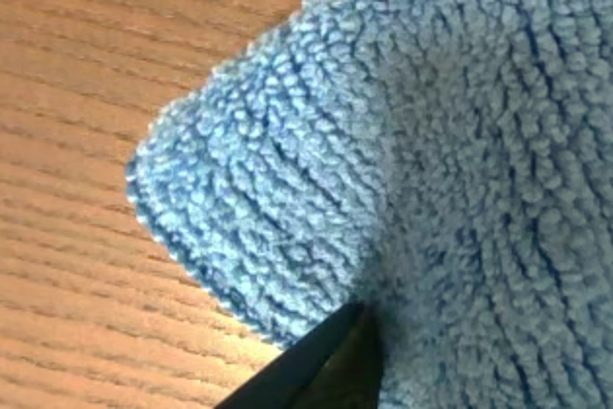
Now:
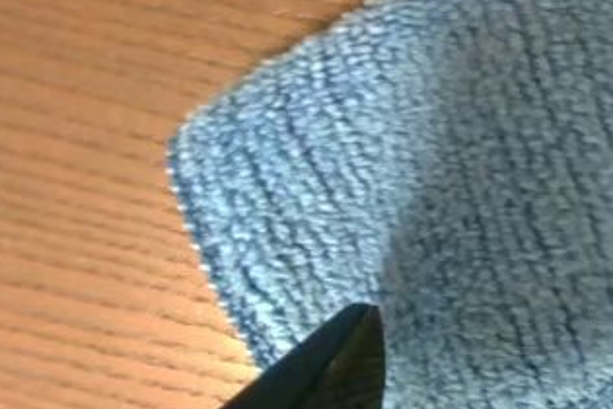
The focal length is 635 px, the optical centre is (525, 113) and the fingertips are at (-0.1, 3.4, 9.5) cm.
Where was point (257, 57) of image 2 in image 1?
[210, 33]
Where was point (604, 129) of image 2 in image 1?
out of view
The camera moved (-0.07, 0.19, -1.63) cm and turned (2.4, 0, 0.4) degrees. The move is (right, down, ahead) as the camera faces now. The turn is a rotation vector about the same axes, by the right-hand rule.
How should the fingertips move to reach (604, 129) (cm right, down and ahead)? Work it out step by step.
Match in image 1: out of view, so can't triangulate
Depth by eye ≈ 10.2 cm
Right of the camera = (x − centre x) × depth ÷ focal length = (604 − 525) × 10.2 ÷ 635 = 1.3 cm
Down from the camera = (y − centre y) × depth ÷ focal length = (129 − 113) × 10.2 ÷ 635 = 0.3 cm
From the fingertips = (right, down, depth) − fingertips = (1.3, 0.3, 10.2) − (-0.1, 3.4, 9.5) = (1.4, -3.1, 0.7) cm
Between the fingers? no
